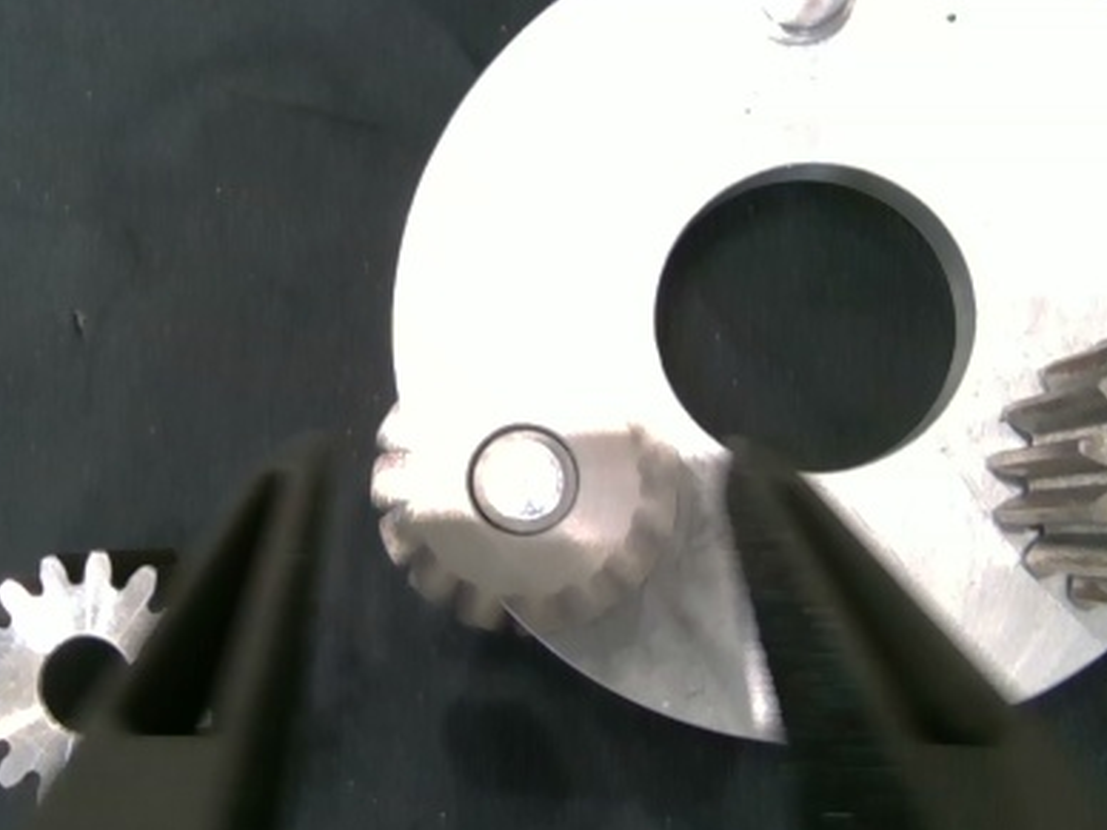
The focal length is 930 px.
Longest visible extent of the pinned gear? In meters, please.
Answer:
0.038 m
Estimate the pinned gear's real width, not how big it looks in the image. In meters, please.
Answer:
0.025 m
